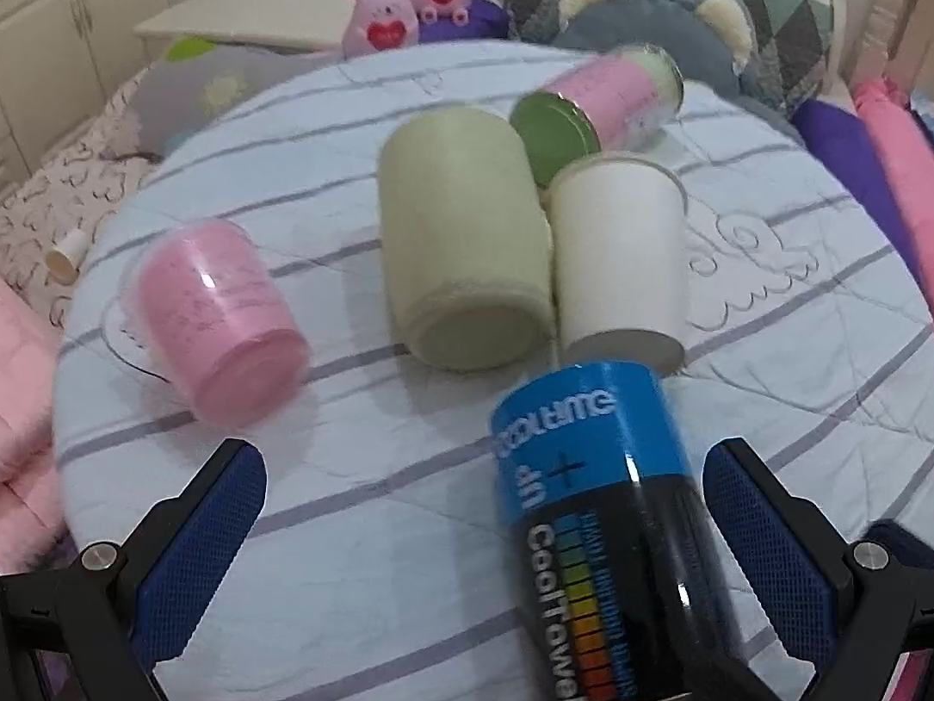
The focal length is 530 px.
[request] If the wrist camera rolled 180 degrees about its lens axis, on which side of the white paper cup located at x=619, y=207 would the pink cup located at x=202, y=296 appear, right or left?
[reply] right
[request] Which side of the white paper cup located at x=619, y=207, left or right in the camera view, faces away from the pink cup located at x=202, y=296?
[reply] right
